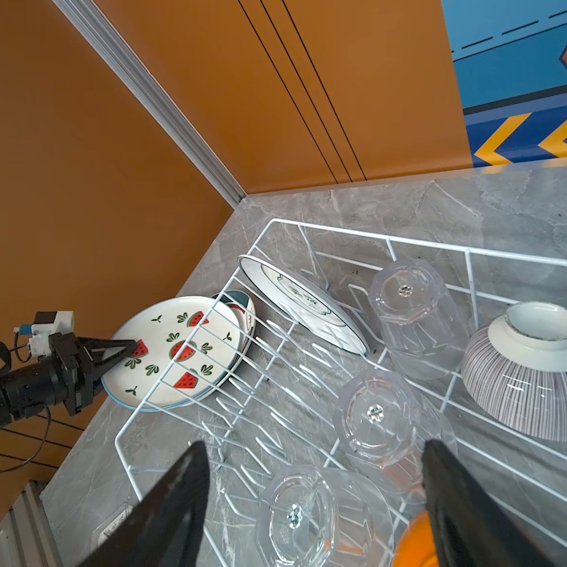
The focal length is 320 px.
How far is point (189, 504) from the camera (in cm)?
8.0
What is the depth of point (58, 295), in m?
0.629
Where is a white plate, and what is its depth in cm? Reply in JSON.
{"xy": [293, 298], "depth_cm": 40.2}
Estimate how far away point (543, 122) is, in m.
0.420
